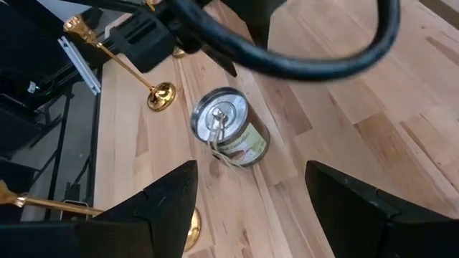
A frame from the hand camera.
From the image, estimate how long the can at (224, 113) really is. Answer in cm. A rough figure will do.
I'd guess 11cm.

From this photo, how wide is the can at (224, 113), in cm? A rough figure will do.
About 7cm across.

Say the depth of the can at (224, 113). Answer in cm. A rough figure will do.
About 27cm.

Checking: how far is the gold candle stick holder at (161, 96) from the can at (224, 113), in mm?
That's roughly 236mm.

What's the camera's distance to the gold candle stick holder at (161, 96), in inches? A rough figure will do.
It's roughly 18in from the lens.

